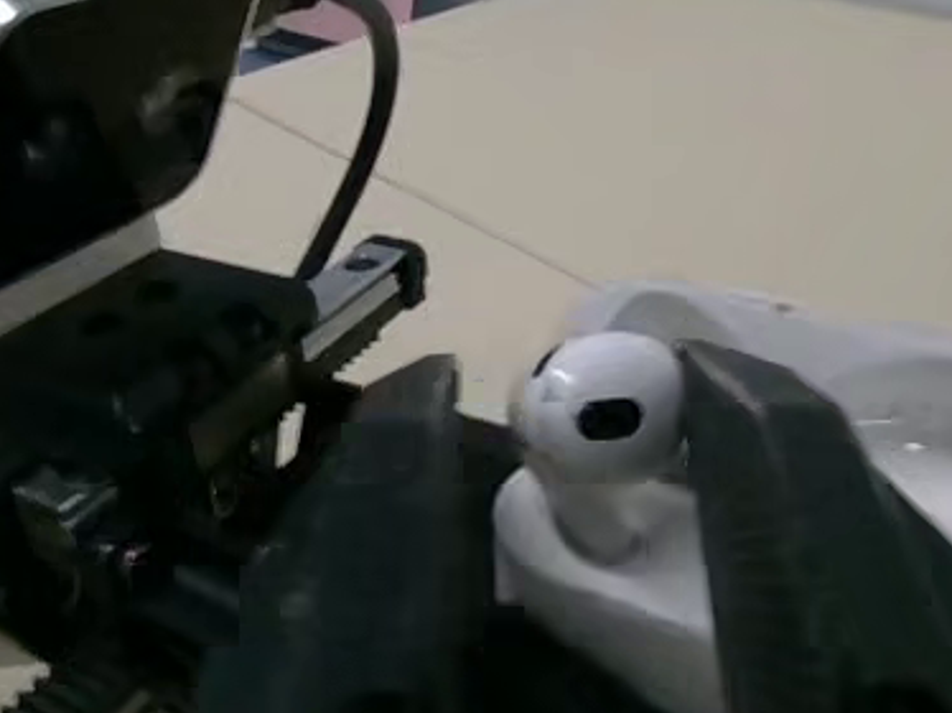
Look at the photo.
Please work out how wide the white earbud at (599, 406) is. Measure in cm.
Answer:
1.5 centimetres
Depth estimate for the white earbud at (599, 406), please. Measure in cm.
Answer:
9.1 centimetres
